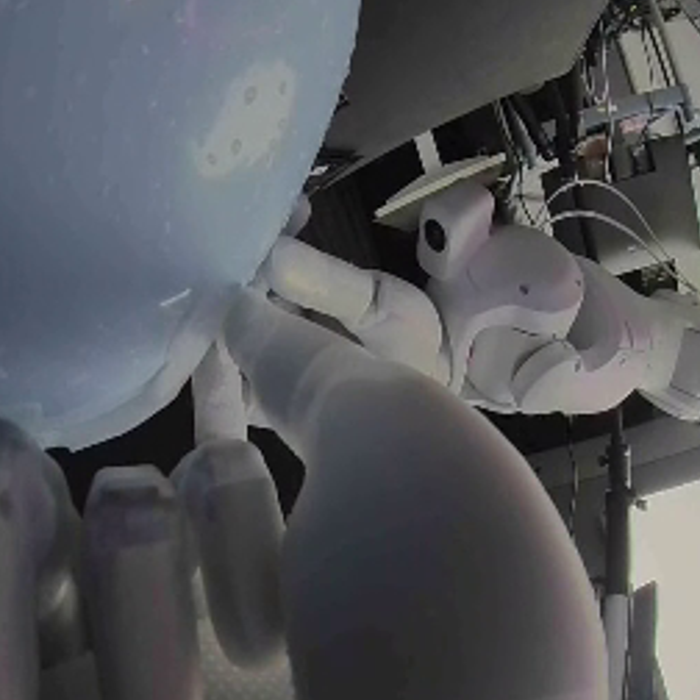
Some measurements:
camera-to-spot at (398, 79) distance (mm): 395
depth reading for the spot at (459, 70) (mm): 421
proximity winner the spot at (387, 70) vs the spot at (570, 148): spot at (387, 70)
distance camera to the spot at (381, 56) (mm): 341
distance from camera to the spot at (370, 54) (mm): 328
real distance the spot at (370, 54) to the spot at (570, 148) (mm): 510
